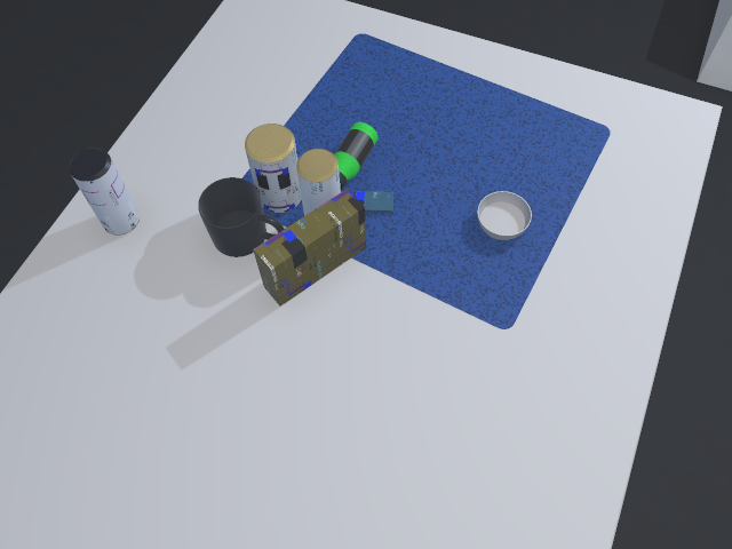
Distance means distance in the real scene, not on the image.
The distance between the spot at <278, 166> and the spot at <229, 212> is 13.1 cm.
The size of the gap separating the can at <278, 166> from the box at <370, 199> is 7.6 cm.
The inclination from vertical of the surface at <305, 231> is 90 deg.
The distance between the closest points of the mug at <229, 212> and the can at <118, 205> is 10.5 cm.
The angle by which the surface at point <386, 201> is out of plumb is 90 deg.
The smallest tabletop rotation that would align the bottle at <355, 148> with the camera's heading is 28 deg.
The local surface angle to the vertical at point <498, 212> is 90 deg.
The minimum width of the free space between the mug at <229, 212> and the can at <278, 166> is 1.1 cm.
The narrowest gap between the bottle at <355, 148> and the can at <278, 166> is 3.3 cm.
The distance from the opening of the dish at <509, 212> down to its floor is 1.8 cm.
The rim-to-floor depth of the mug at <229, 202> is 7.2 cm.
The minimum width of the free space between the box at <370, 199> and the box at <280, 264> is 3.1 cm.
